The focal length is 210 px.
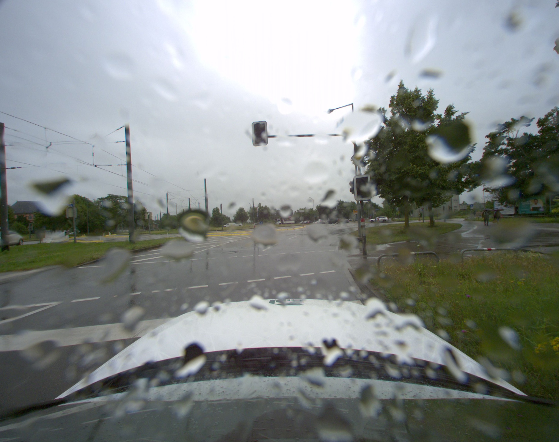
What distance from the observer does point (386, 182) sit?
16.6 m

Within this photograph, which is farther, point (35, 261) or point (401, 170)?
point (401, 170)

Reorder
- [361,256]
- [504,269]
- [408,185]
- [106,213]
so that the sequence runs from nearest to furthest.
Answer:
[504,269]
[361,256]
[408,185]
[106,213]

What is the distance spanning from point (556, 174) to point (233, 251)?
51.3m

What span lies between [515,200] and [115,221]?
108036 mm

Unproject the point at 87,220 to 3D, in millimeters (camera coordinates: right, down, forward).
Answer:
(-62047, 168, 66198)

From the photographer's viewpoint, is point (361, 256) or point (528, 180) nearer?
point (361, 256)

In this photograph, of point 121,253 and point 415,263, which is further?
point 121,253

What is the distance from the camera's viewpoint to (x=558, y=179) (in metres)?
30.0

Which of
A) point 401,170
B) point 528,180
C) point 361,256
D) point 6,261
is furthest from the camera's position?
point 528,180

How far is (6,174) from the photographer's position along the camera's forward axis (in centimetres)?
1428

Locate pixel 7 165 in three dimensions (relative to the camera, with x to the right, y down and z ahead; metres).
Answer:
(-19.04, -3.71, 14.42)

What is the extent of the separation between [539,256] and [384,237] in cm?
990

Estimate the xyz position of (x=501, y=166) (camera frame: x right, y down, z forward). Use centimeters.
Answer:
(3746, -902, 3592)

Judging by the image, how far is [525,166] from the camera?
105ft

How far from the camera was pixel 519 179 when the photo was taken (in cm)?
3226

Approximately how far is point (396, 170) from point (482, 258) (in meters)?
10.7

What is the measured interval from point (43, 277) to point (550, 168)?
5186cm

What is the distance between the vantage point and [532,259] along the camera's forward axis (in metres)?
4.94

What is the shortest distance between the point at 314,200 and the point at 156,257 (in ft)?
127

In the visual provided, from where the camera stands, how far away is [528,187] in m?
31.8

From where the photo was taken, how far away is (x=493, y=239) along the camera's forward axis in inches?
412

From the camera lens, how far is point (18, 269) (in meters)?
7.40
